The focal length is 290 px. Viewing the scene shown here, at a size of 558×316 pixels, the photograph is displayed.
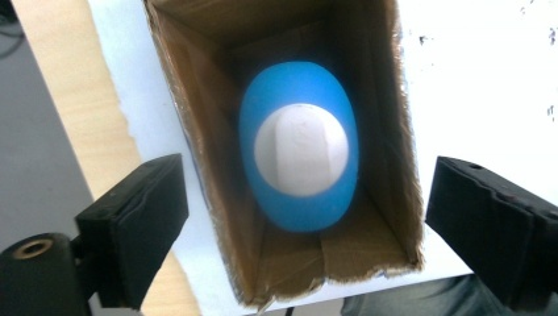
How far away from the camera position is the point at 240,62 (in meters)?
0.274

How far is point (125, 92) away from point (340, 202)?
270mm

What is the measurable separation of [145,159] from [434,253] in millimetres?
335

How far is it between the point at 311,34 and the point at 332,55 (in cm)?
3.3

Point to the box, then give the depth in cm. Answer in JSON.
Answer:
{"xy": [198, 163], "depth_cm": 13.5}

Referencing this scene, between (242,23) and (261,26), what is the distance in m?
0.033

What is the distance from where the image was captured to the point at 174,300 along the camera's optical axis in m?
0.345

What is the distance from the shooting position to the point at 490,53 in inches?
10.46

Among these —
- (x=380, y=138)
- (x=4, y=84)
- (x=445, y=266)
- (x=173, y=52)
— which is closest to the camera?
(x=173, y=52)

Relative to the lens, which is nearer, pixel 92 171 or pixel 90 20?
pixel 90 20

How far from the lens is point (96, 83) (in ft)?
1.006

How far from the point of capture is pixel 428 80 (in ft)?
0.897

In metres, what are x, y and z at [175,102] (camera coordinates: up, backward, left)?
(0.025, -0.127, 0.046)

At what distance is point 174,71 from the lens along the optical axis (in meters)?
0.125

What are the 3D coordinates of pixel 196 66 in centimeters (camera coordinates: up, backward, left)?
(5.0, -15.6, 4.5)

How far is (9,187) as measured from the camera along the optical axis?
106.6 centimetres

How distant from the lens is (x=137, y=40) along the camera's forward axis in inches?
11.29

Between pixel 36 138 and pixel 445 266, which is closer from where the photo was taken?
pixel 445 266
